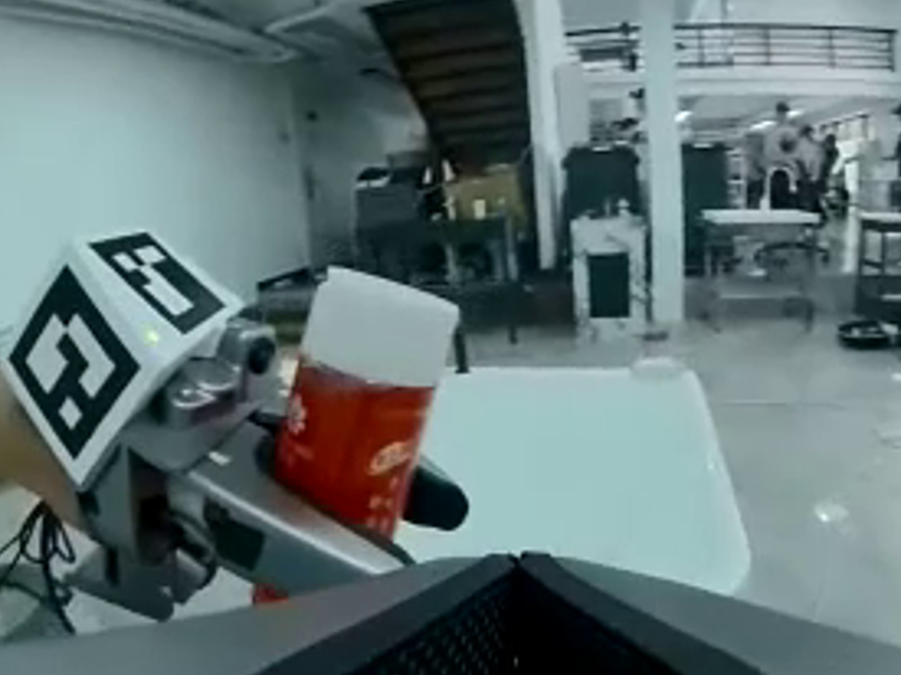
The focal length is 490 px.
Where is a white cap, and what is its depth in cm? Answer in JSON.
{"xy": [375, 332], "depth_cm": 16.8}
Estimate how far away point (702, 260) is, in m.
3.487
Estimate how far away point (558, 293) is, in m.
3.460
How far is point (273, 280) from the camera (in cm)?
439.3
